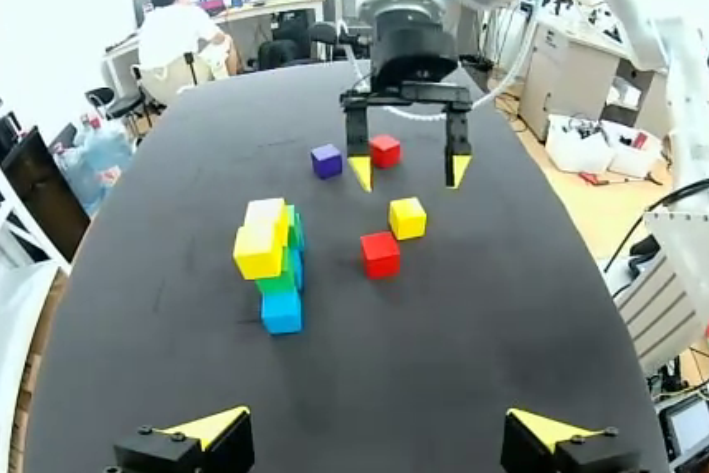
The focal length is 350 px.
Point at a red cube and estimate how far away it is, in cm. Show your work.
Location: (380, 247)
Edges: (378, 234), (385, 276)
Size in pixels = √((385 - 378)² + (276 - 234)²) = 43 px
Physical size ≈ 4.1 cm
Distance = focal length × physical size / size in pixels = 350 × 4.1 / 43 = 33.4 cm
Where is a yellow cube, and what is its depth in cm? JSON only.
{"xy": [258, 253], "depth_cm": 25.0}
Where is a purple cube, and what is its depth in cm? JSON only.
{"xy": [324, 156], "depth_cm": 41.3}
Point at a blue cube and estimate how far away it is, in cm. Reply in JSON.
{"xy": [281, 308], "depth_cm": 28.7}
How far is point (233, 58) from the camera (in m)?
1.855
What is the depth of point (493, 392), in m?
0.277
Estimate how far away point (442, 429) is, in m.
0.261
